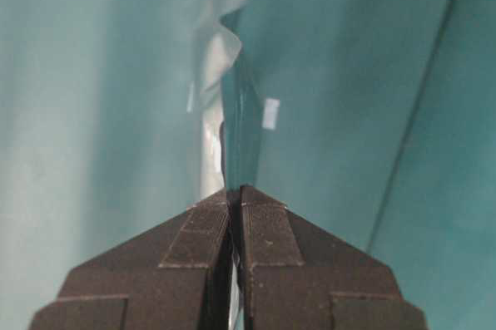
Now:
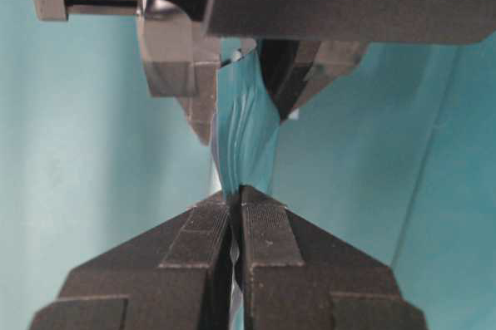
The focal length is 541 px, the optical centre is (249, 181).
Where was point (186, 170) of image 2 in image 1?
[167, 173]
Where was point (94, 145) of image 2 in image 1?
[79, 142]
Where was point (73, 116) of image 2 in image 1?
[61, 114]
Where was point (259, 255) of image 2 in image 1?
on the gripper
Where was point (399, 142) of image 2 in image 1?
[370, 158]
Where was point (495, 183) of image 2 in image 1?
[458, 202]
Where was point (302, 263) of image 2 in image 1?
on the gripper
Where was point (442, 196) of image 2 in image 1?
[408, 212]
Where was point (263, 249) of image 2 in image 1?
on the gripper
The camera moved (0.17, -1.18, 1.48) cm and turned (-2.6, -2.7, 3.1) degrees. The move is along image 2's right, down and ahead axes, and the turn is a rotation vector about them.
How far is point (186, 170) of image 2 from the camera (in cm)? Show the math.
Same point in image 1: (167, 173)
Lens distortion: small
Without the rotation = (167, 173) rotated by (2.6, 2.7, -3.1) degrees = (192, 152)
Parallax in y = 152 - 170 = -18 px
Pixels from centre = 152 - 181 = -29 px
Depth = (focal length · move down - pixels from centre · move ahead) / parallax = (541 · (-1.18) - (-29) · 1.48) / (-18) = (-638.38 - (-42.92)) / (-18) = -595.46 / (-18) = 33.1 cm
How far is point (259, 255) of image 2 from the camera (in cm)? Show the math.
Same point in image 1: it moves with the camera, so can't triangulate
Estimated depth ≈ 9.8 cm
